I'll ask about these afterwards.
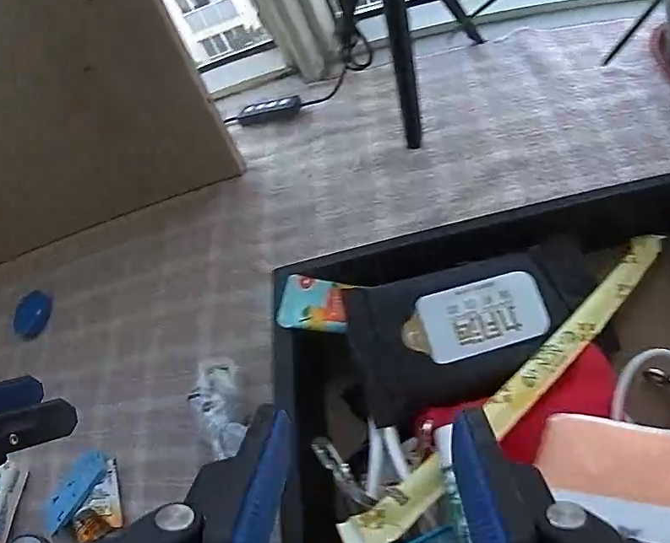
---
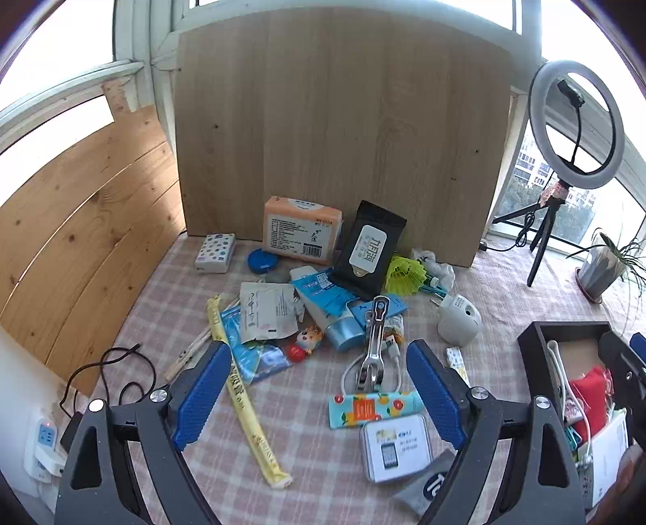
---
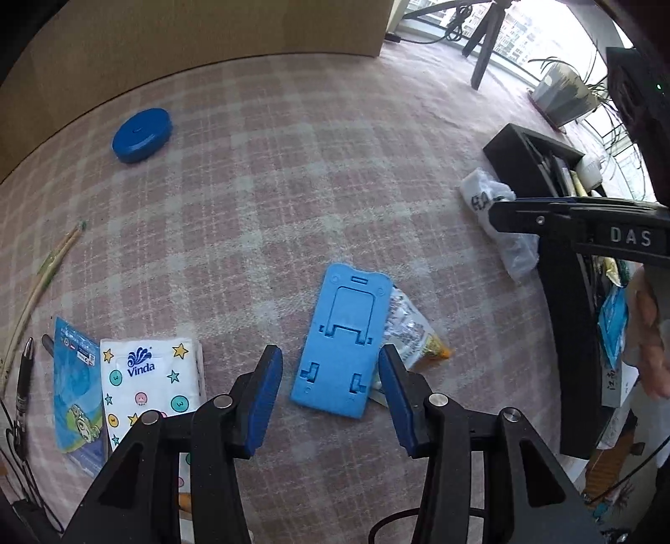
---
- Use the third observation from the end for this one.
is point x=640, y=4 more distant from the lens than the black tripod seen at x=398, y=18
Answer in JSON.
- {"estimate": true}
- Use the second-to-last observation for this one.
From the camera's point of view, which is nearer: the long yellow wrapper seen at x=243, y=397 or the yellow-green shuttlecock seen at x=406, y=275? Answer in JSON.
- {"estimate": "long yellow wrapper"}
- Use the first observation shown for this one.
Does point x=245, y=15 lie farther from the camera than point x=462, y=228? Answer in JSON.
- {"estimate": true}
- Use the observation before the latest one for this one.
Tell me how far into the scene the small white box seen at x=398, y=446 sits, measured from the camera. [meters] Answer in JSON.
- {"estimate_m": 0.186}
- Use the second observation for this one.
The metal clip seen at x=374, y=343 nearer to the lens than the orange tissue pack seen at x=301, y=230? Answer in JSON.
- {"estimate": true}
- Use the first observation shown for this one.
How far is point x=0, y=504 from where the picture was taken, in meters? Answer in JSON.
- {"estimate_m": 0.326}
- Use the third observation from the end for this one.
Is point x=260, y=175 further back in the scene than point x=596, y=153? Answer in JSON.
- {"estimate": true}
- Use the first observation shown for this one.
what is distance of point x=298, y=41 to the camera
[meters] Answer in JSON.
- {"estimate_m": 0.463}
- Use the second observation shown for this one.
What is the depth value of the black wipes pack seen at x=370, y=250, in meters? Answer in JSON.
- {"estimate_m": 0.341}
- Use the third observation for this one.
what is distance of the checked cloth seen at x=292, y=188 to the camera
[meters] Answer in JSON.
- {"estimate_m": 0.147}
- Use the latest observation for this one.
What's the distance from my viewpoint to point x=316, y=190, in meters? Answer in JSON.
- {"estimate_m": 0.150}
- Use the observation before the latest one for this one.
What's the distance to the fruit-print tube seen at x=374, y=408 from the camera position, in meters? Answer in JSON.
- {"estimate_m": 0.225}
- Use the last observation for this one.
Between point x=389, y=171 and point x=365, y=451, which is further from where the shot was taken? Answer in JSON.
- {"estimate": "point x=389, y=171"}
